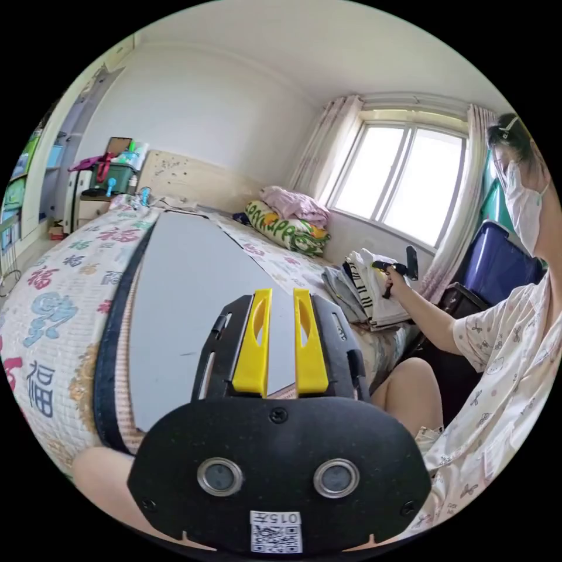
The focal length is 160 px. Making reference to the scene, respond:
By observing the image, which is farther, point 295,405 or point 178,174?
point 178,174

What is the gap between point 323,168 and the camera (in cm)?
196.8

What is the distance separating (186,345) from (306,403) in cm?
32.6

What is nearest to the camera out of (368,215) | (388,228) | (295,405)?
(295,405)

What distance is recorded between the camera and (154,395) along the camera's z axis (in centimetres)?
17.4

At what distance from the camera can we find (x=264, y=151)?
2211 millimetres

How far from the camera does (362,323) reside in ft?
2.345

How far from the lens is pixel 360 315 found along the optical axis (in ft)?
2.333

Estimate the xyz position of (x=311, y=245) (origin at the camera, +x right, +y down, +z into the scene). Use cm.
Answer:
(32.8, -49.2, 189.8)

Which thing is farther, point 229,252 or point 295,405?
point 229,252

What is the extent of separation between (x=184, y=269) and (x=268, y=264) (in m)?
0.521

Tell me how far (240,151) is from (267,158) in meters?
0.505

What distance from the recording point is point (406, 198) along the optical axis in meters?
1.471

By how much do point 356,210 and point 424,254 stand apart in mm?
1157

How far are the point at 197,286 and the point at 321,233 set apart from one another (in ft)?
5.819

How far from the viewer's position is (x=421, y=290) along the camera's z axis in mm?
1068

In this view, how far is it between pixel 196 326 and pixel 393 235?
1942 millimetres

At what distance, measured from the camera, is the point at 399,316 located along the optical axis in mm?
650

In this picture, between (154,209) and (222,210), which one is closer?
(154,209)

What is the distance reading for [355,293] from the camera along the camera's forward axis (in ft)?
2.665

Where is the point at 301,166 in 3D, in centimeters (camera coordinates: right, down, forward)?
(29.5, -201.0, 230.6)

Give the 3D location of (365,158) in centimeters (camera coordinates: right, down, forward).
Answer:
(123.5, -193.8, 185.2)

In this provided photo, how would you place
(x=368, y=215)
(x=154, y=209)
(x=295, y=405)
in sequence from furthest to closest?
(x=368, y=215) > (x=154, y=209) > (x=295, y=405)
